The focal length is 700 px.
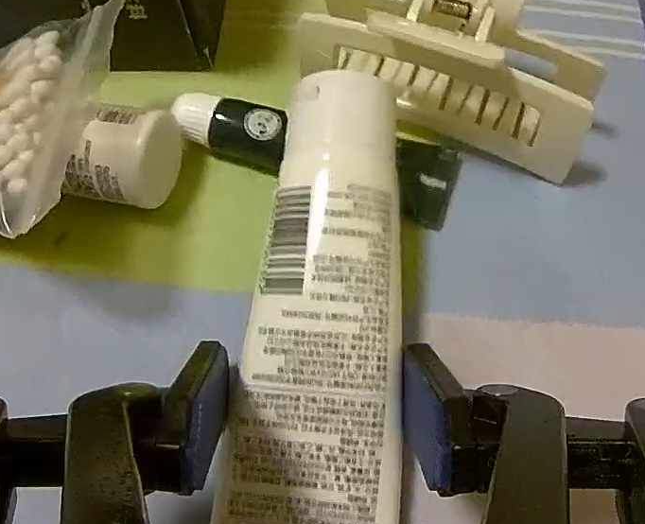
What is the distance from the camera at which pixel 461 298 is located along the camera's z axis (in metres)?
0.18

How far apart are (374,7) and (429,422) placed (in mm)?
134

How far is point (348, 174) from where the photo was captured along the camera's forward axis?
5.67 inches

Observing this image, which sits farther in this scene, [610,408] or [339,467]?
[610,408]

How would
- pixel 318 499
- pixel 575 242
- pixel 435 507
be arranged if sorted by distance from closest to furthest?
pixel 318 499, pixel 435 507, pixel 575 242

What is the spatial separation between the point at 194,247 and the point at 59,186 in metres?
0.05

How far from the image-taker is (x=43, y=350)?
18.3 centimetres

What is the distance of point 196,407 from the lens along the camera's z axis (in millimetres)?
106

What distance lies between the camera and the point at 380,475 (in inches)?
4.99

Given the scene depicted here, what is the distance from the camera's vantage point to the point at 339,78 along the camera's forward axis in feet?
0.55

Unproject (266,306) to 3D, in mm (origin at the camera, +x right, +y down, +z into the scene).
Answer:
(-11, 9, 138)

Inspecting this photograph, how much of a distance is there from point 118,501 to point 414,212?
0.13 meters

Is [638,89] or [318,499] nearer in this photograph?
[318,499]

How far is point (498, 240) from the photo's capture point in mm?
189

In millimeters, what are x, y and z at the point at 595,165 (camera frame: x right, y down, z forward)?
(81, -28, 198)

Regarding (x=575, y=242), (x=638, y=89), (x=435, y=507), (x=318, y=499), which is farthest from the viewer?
(x=638, y=89)

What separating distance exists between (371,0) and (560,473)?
0.15m

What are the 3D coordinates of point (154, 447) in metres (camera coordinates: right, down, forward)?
(-0.023, 0.026, 0.095)

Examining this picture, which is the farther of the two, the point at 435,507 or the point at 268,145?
the point at 268,145

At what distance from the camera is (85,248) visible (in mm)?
196

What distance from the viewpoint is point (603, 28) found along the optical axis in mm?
222

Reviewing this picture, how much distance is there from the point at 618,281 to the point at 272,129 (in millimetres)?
104

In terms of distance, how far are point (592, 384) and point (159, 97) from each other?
6.12 inches
